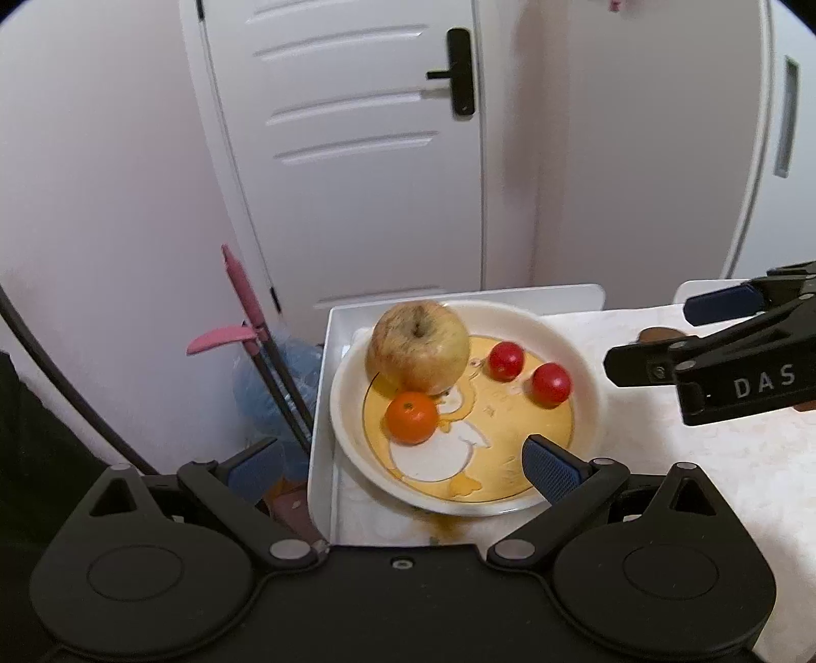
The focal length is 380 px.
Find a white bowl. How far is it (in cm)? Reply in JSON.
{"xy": [485, 319], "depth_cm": 33.6}
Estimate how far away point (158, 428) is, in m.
0.66
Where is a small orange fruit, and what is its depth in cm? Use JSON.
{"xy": [412, 417], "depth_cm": 24.9}
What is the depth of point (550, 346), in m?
0.31
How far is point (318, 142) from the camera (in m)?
0.98
